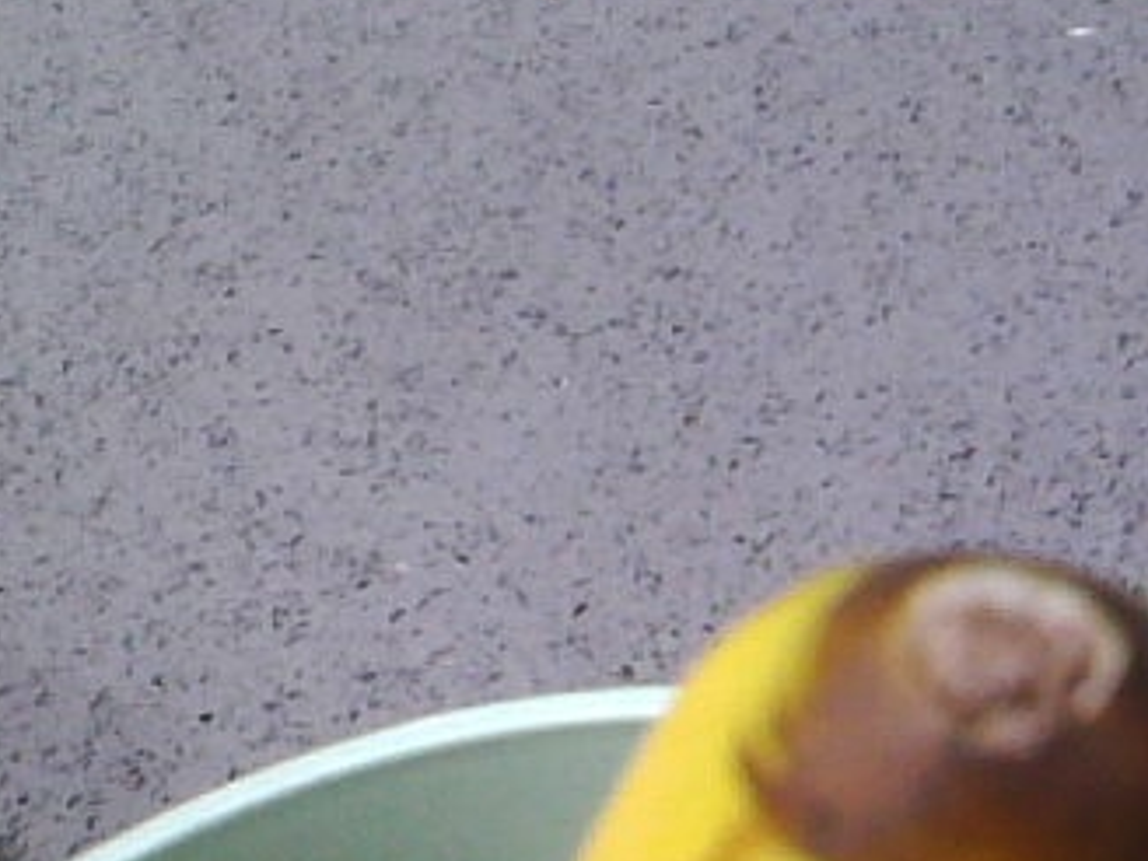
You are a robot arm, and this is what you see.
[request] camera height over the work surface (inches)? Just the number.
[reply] 9.2
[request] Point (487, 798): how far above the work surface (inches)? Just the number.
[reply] 3.7
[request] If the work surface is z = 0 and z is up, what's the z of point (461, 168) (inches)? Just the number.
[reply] 0.0
